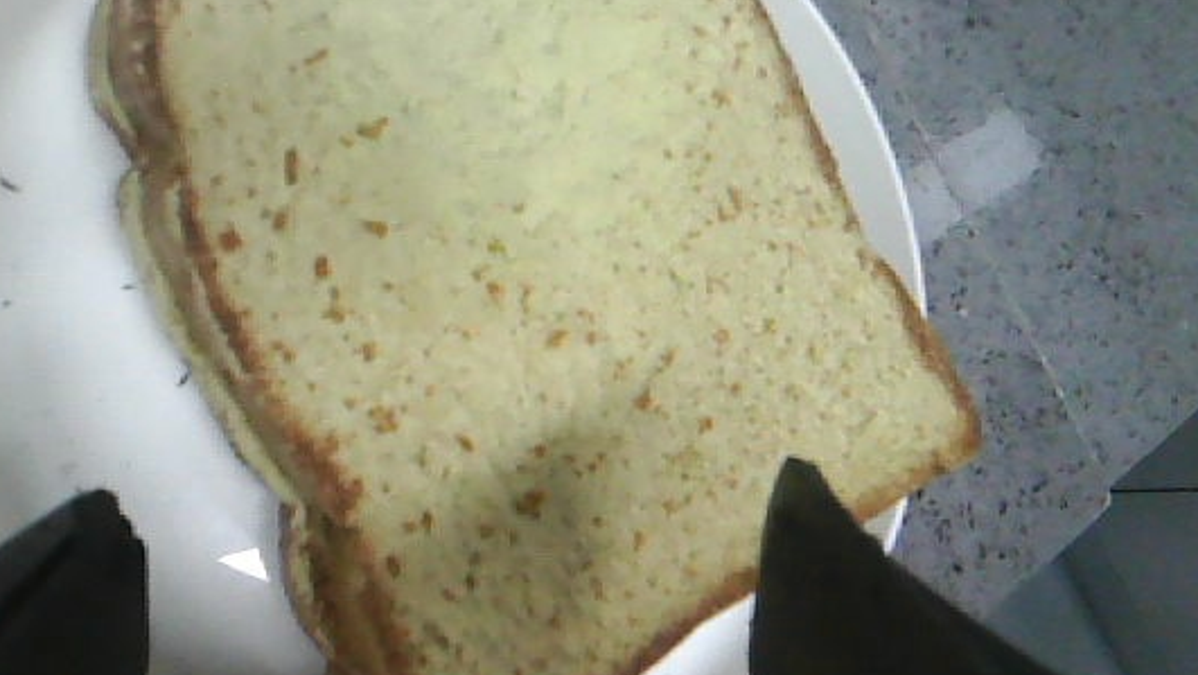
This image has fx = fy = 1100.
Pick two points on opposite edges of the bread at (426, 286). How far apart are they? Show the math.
Actual size ≈ 11.2 cm
Endpoints: (211, 401), (798, 88)
Size in the image = sqrt((798 - 211)^2 + (401 - 88)^2) = 665 px
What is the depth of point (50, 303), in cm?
17.8
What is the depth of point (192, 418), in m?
0.183
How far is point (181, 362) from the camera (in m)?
0.183
